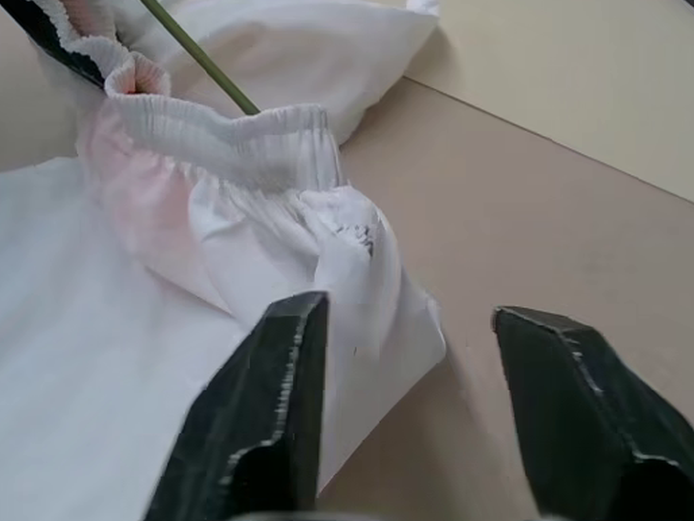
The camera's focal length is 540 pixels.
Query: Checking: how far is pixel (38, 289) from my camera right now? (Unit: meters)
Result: About 0.252 m.
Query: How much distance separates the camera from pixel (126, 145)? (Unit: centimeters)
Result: About 21.9 cm.
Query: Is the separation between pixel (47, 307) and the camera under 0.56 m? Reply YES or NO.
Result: YES.
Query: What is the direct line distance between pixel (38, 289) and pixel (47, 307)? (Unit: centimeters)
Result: About 1.2 cm.
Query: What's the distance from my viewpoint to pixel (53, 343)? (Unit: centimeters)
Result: About 23.6 cm.
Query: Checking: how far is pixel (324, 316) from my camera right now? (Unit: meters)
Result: About 0.093 m.
